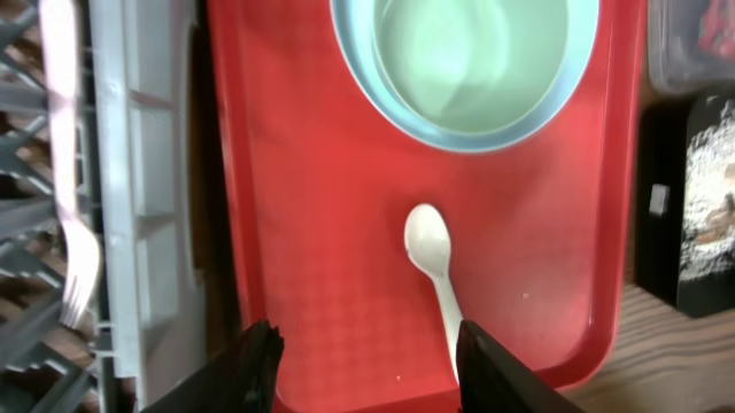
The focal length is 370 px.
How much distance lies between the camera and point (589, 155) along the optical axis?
0.972 ft

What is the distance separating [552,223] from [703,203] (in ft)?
0.522

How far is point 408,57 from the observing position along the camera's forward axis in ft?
0.801

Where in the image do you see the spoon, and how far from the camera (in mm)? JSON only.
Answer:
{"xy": [436, 270], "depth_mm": 267}

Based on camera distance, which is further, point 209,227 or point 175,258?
point 209,227

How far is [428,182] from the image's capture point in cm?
26.7

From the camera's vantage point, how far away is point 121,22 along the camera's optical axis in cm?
13.3

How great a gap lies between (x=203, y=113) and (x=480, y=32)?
0.618 feet

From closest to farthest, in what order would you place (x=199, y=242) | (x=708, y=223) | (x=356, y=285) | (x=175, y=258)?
(x=175, y=258), (x=199, y=242), (x=356, y=285), (x=708, y=223)

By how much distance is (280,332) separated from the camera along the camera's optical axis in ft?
0.852

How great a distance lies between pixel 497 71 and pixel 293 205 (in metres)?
0.169

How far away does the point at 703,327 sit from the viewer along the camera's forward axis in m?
0.367

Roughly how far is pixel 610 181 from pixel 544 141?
6.9cm

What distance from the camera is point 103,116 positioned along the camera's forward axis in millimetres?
131

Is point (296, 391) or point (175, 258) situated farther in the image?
point (296, 391)

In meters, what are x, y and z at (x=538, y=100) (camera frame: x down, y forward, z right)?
(-0.076, 0.263, 0.120)

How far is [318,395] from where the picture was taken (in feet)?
0.900

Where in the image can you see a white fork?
[69,231]

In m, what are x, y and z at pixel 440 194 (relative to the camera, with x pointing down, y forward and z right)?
(-0.010, 0.271, 0.052)
